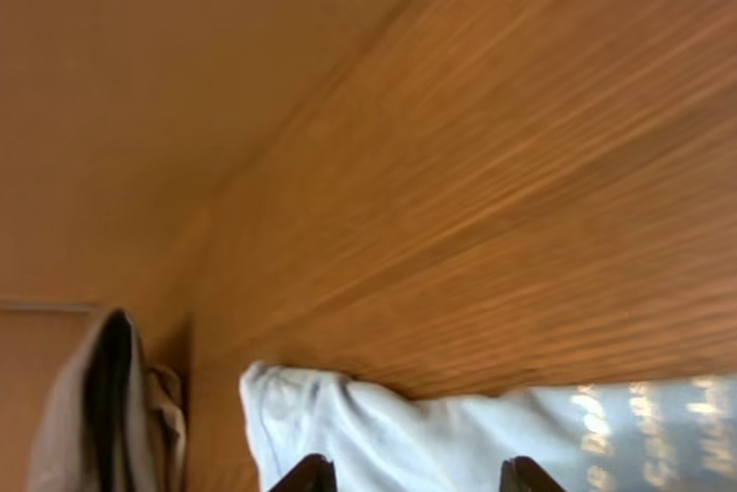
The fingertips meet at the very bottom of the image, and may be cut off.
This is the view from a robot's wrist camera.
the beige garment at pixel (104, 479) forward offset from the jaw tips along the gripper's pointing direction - 23.2 centimeters
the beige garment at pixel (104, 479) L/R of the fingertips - left
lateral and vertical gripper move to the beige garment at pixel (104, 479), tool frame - left: 24.2 centimeters, down: 22.9 centimeters
